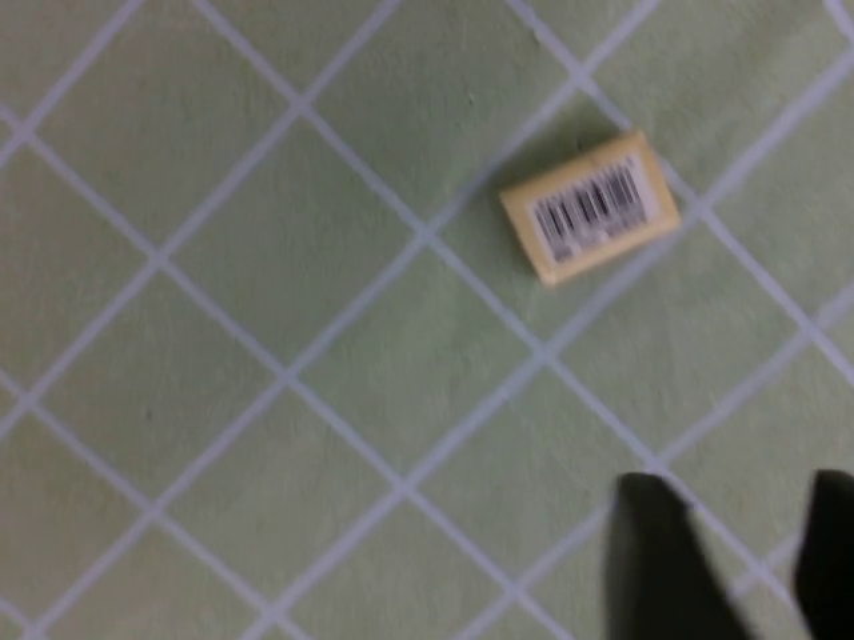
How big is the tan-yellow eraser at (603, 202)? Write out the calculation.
Physical size ~ 3.5 cm
Edge pixels: (520, 241), (662, 176)
Size in the image = sqrt((662 - 520)**2 + (241 - 176)**2) = 156 px
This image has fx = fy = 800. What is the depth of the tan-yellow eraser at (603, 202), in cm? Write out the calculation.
Distance from the camera = focal length * physical size / size in the image = 800 * 3.5 / 156 = 17.9 cm
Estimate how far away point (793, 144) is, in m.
0.198
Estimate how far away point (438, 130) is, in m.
0.197
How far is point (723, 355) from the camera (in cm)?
20.9
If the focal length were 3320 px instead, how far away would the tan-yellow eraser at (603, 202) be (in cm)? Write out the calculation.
Distance from the camera = focal length * physical size / size in the image = 3320 * 3.5 / 156 = 74.5 cm
